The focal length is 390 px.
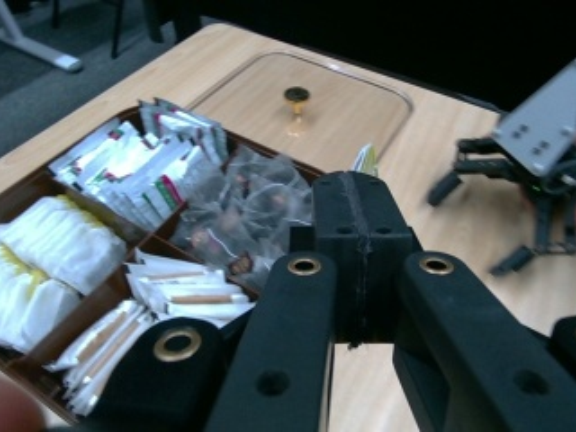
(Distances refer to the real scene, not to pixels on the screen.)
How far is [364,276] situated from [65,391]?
0.268 meters

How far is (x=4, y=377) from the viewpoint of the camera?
305 millimetres

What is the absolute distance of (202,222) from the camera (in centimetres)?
33.3

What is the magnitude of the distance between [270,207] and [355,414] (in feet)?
0.567

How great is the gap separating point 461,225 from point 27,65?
2130 millimetres

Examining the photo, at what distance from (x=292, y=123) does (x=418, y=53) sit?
35.0cm

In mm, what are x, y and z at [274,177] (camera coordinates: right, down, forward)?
(-11, -34, 346)

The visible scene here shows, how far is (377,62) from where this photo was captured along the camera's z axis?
752 mm

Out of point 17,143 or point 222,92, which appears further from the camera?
point 17,143

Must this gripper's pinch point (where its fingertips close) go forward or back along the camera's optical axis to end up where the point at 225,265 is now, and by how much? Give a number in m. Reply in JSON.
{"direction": "forward", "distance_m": 0.189}

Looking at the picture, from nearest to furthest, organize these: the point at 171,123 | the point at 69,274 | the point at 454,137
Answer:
the point at 69,274, the point at 171,123, the point at 454,137

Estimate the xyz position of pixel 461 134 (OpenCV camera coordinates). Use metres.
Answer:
(0.220, -0.104, 0.478)

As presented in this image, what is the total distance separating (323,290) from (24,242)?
34.7cm

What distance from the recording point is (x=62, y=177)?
363mm

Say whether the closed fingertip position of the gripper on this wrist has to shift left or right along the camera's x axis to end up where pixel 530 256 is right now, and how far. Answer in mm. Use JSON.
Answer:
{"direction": "right", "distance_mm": 191}

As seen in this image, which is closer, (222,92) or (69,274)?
(69,274)

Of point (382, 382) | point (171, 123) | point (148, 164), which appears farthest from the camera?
point (171, 123)

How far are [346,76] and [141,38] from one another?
1779 mm

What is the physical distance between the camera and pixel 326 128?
48.5cm

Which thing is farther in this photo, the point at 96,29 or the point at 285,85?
the point at 96,29

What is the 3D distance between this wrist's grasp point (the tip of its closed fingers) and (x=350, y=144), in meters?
0.371

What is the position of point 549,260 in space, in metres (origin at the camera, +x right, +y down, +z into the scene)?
(0.257, 0.043, 0.362)

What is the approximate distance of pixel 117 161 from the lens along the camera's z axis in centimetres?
37.5

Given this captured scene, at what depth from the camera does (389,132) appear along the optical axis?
480mm

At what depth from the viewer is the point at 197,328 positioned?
6.5 centimetres

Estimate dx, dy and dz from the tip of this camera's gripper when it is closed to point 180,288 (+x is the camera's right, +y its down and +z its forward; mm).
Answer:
(-95, 51, 178)

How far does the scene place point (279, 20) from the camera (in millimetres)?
848
